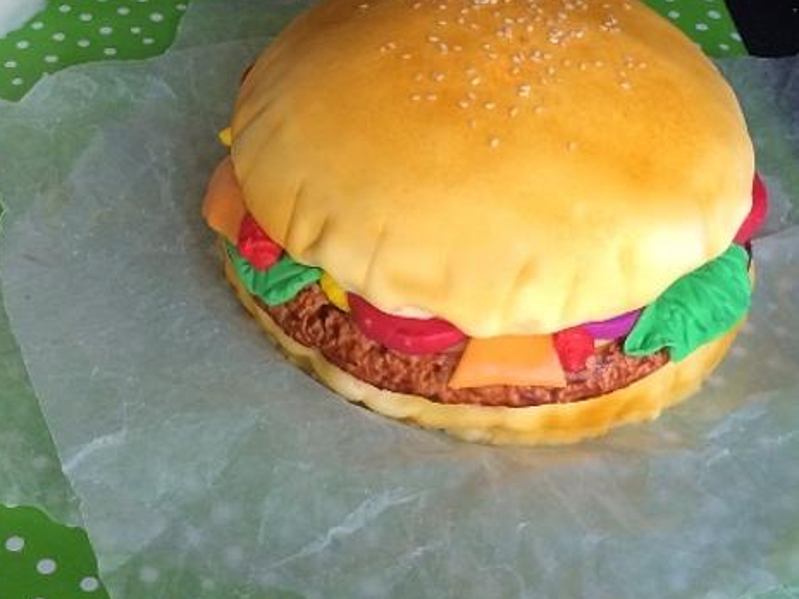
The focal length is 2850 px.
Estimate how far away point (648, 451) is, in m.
1.119
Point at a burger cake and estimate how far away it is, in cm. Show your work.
Position in the image: (491, 202)
Edge pixels: (226, 133), (748, 265)
Span in pixels = sqrt((748 - 226)^2 + (265 - 133)^2) = 538 px
True span ≈ 21.2 cm
Distance = focal length * true span / span in pixels = 2850 * 21.2 / 538 = 112.3 cm
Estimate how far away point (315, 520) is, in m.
1.084
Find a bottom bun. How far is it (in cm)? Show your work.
Position in the image: (508, 417)
Edge pixels: (269, 336), (687, 396)
Span in pixels = sqrt((687 - 269)^2 + (396 - 336)^2) = 422 px
True span ≈ 16.8 cm
Distance = focal length * true span / span in pixels = 2850 * 16.8 / 422 = 113.5 cm
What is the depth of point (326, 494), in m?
1.095
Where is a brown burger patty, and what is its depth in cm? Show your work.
Position in the image: (439, 369)
Edge pixels: (260, 305), (663, 364)
Span in pixels = sqrt((663 - 260)^2 + (364 - 305)^2) = 407 px
True span ≈ 16.1 cm
Distance = focal length * true span / span in pixels = 2850 * 16.1 / 407 = 112.7 cm
